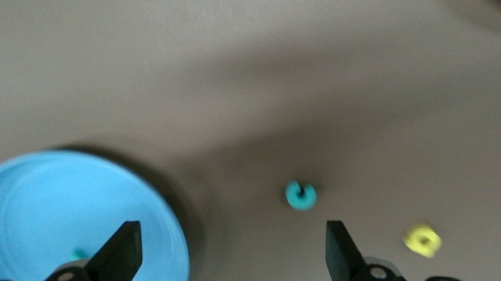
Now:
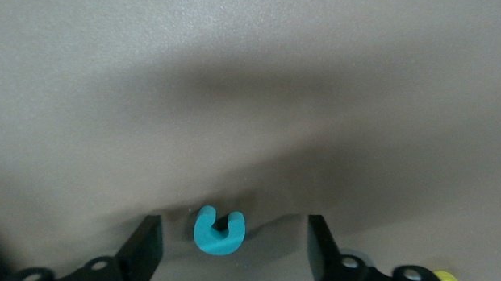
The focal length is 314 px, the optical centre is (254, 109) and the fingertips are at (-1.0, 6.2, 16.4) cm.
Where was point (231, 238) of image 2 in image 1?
[308, 200]
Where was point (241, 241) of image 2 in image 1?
[313, 202]
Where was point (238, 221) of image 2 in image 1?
[311, 190]
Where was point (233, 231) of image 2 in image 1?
[309, 196]
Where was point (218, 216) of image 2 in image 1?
[299, 188]
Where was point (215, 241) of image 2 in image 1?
[299, 201]
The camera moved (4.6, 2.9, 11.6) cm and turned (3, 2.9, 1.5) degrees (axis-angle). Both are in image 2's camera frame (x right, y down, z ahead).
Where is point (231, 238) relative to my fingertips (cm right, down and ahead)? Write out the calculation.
Same point in image 1: (308, 200)
Lens distortion: small
Without the rotation = (308, 200) rotated by (-3, -2.9, -1.5) degrees = (295, 216)
Shift in x = 295 - 231 = 64 px
Pixels from centre = 295 - 254 = 41 px
Depth = (focal length * move right - pixels from centre * move ahead) / shift = (314 * 4.6 - 41 * 11.6) / 64 = (1444.4 - 475.6) / 64 = 968.8 / 64 = 15.1 cm
Right of the camera = (x - centre x) * depth / focal length = (231 - 254) * 15.1 / 314 = -1.1 cm
Down from the camera = (y - centre y) * depth / focal length = (238 - 109) * 15.1 / 314 = 6.2 cm
From the fingertips = (right, down, depth) - fingertips = (-1.1, 6.2, 15.1) - (-1.0, 6.2, 16.4) = (-0.1, 0.0, -1.3) cm
Would the fingertips close on that exact spot? yes
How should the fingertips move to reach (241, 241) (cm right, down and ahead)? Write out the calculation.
Same point in image 1: (313, 202)
Lens distortion: small
Without the rotation = (313, 202) rotated by (-3, -2.9, -1.5) degrees = (300, 218)
Shift in x = 300 - 241 = 59 px
Pixels from centre = 300 - 254 = 46 px
Depth = (focal length * move right - pixels from centre * move ahead) / shift = (314 * 4.6 - 46 * 11.6) / 59 = (1444.4 - 533.6) / 59 = 910.8 / 59 = 15.4 cm
Right of the camera = (x - centre x) * depth / focal length = (241 - 254) * 15.4 / 314 = -0.6 cm
Down from the camera = (y - centre y) * depth / focal length = (241 - 109) * 15.4 / 314 = 6.5 cm
From the fingertips = (right, down, depth) - fingertips = (-0.6, 6.5, 15.4) - (-1.0, 6.2, 16.4) = (0.4, 0.3, -1.0) cm
Would the fingertips close on that exact spot? yes
